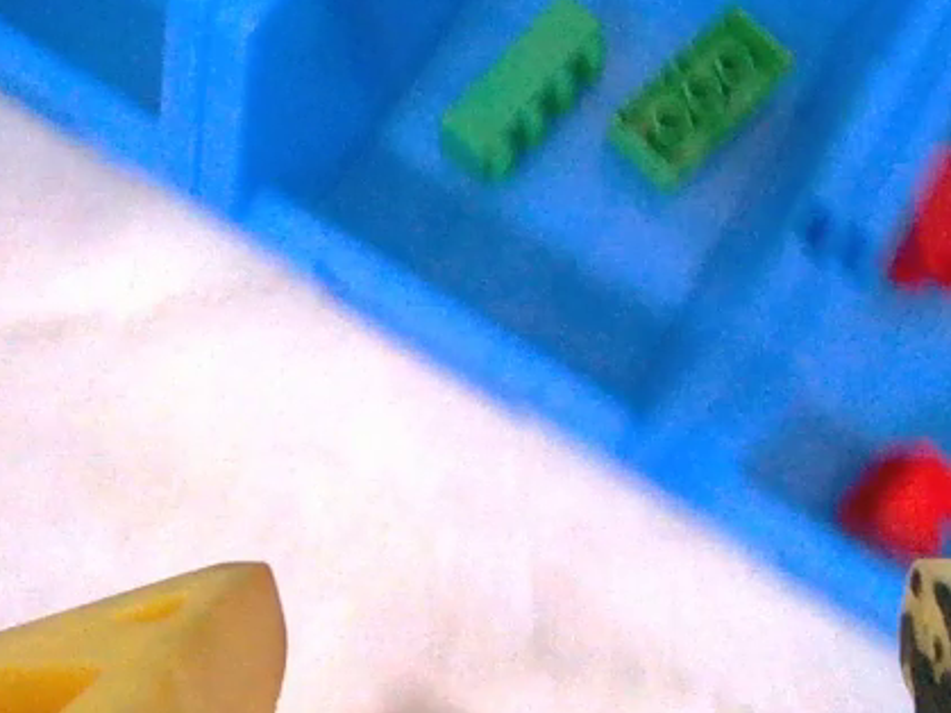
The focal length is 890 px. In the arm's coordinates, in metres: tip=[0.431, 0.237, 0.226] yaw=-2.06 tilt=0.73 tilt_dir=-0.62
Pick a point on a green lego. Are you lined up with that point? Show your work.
Green lego: pixel (505, 114)
Spot straight below the gripper: (512, 546)
Gap right in the image ~ -0.006 m
Gap up in the image ~ 0.135 m
Image right, in the arm's axes = (cos(yaw), sin(yaw)) = (cos(-2.06), sin(-2.06)) = (-0.470, -0.883)
Image up, in the arm's axes = (-sin(yaw), cos(yaw)) = (0.883, -0.470)
Move = gap right * image right + gap up * image up = -0.006 * (-0.470, -0.883) + 0.135 * (0.883, -0.470) = (0.122, -0.058) m
New position = tip + move = (0.431, 0.237) + (0.122, -0.058) = (0.553, 0.179) m
Length of the move = sqrt(0.122**2 + (-0.058)**2) = 0.135 m
Lined up (within 0.02 m)? 0.135 >= 0.02, so no
